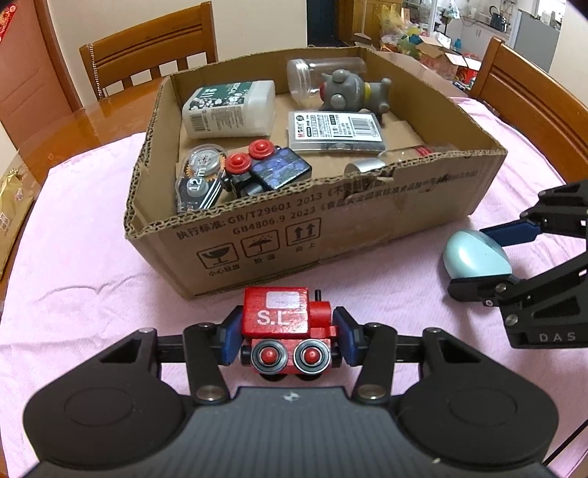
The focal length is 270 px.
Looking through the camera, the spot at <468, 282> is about 0.15 m away.
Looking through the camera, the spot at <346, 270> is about 0.18 m away.
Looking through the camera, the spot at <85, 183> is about 0.25 m away.
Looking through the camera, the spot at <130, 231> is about 0.11 m away.
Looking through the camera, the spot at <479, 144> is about 0.17 m away.
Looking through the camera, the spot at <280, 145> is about 0.24 m away.
